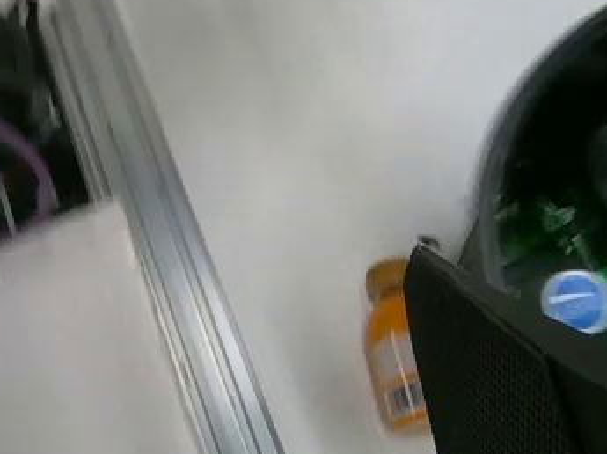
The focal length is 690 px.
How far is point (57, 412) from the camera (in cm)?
54.5
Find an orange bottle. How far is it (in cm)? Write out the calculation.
Position in the image: (393, 356)
Endpoints: (379, 260), (402, 431)
Size in pixels = √((402 − 379)² + (431 − 260)²) = 173 px
True size ≈ 12.1 cm
Depth = focal length × true size / size in pixels = 690 × 12.1 / 173 = 48.3 cm
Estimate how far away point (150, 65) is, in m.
0.620
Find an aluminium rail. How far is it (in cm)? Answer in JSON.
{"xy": [173, 312], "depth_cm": 55.4}
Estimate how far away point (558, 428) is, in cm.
8.0
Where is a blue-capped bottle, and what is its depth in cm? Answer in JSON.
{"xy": [579, 300], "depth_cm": 31.3}
